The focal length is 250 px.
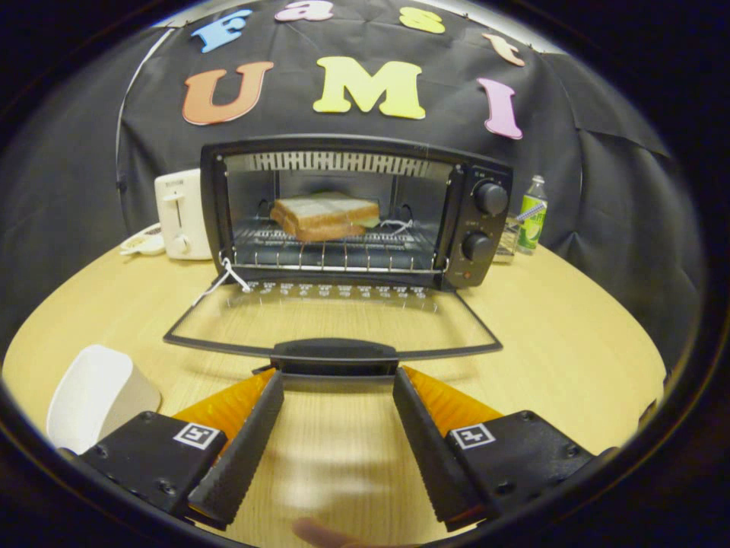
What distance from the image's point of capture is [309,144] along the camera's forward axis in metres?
0.189

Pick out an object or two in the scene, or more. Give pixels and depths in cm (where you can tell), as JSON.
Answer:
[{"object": "small white dish", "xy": [143, 244], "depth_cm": 33.0}, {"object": "black toaster oven", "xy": [357, 149], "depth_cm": 19.8}, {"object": "white toaster", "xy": [181, 215], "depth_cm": 26.6}, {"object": "green bottle", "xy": [532, 213], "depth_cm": 34.5}, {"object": "table", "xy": [570, 342]}, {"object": "white plate", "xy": [95, 396]}]

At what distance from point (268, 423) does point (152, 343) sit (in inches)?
6.16

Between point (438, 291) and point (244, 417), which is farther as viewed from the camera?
point (438, 291)

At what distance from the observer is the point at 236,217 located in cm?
23.7

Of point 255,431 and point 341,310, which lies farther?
point 341,310

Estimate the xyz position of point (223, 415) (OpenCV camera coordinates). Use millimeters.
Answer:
(-61, 72, 80)

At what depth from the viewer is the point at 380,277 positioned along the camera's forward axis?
280 millimetres

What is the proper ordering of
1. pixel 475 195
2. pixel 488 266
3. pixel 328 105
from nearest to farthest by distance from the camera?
pixel 475 195 < pixel 488 266 < pixel 328 105

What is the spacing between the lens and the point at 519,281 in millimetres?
354

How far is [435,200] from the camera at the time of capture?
265mm

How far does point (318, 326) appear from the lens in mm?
216

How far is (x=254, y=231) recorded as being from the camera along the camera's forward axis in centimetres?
30.0

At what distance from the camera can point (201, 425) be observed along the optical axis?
0.068 m

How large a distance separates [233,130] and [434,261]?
681 mm

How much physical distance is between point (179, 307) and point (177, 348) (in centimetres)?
7.3

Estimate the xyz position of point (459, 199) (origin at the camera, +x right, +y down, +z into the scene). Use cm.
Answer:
(9.7, -8.7, 23.0)

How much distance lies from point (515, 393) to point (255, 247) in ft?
1.072
